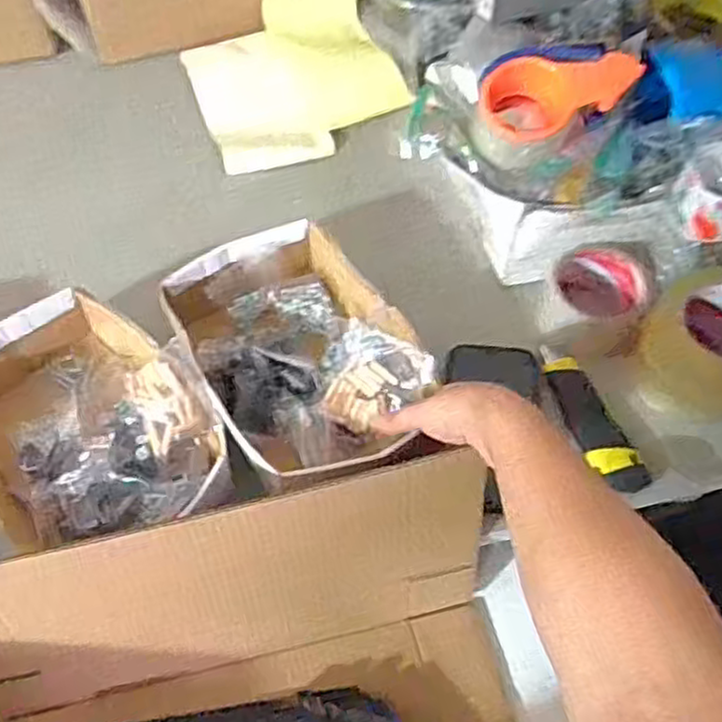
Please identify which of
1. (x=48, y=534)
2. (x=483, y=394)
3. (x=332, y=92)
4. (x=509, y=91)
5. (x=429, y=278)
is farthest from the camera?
(x=332, y=92)

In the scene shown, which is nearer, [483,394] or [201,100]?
[483,394]

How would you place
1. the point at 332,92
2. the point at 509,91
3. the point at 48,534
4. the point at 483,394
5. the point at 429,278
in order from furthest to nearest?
the point at 332,92
the point at 429,278
the point at 509,91
the point at 48,534
the point at 483,394

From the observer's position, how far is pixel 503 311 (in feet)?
2.452

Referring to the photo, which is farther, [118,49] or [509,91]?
[118,49]

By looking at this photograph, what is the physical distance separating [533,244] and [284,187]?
0.299 m

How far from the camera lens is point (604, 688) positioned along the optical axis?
341 millimetres

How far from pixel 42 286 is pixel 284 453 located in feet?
1.197

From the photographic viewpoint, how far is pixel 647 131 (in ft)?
2.444

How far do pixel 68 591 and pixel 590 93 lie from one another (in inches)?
24.77

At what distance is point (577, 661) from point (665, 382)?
1.229 ft

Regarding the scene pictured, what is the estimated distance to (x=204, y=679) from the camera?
595 millimetres

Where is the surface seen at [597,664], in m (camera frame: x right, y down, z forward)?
(0.115, 0.149, 0.350)

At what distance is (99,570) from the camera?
1.869 feet

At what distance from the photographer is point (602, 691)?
0.341 meters

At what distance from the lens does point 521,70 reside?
0.711m

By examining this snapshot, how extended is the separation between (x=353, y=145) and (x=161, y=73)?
0.268 metres

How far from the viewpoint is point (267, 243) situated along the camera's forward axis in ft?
2.309

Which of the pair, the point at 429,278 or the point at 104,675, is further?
the point at 429,278

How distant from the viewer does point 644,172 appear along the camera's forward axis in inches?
28.43

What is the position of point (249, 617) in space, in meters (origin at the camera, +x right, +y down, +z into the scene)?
(-0.100, 0.231, 0.617)

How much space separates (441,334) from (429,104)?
0.722 ft

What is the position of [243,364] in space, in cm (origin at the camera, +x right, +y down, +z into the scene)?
(-10.5, 0.4, 63.2)
